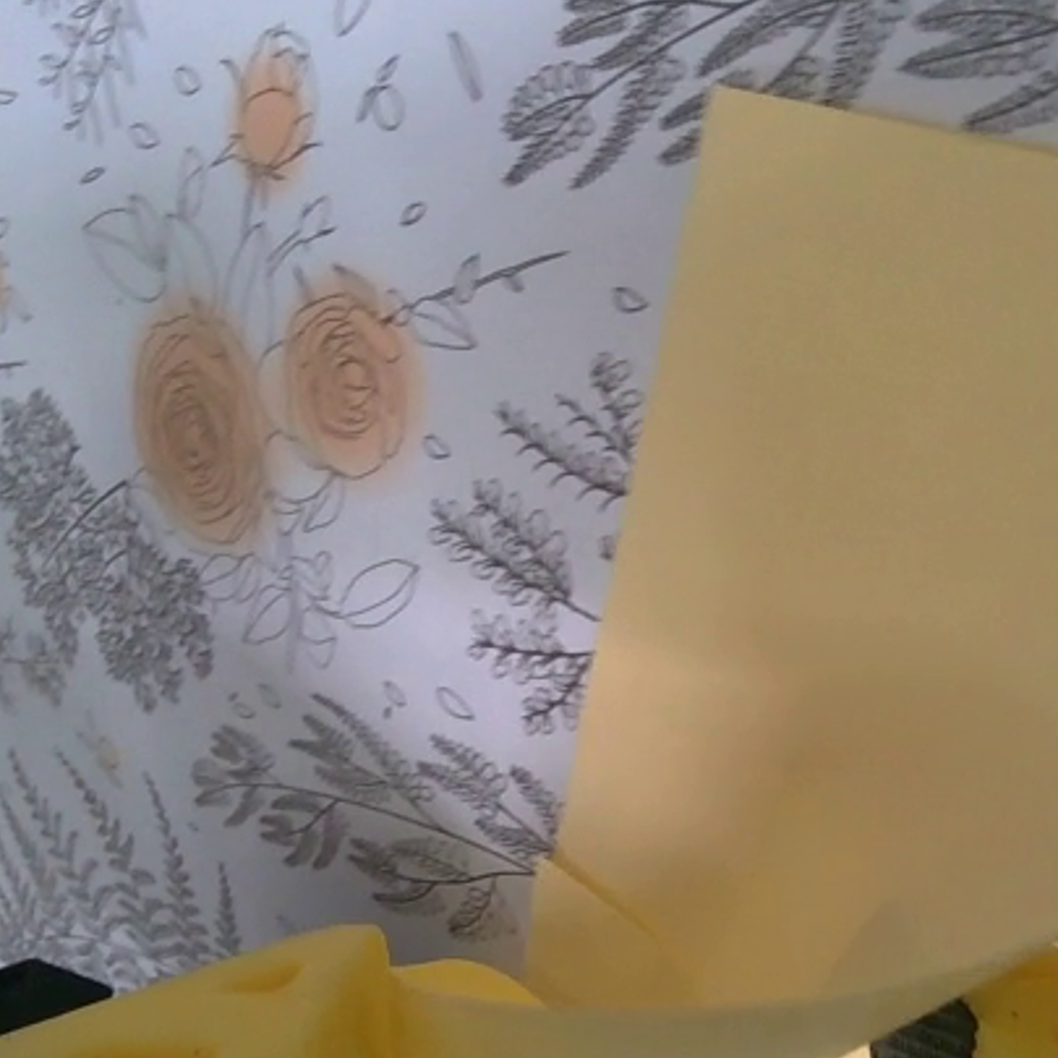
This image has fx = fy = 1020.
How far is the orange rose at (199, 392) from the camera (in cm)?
17.8
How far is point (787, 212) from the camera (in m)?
0.10
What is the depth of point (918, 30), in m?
0.09
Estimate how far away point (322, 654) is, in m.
0.17
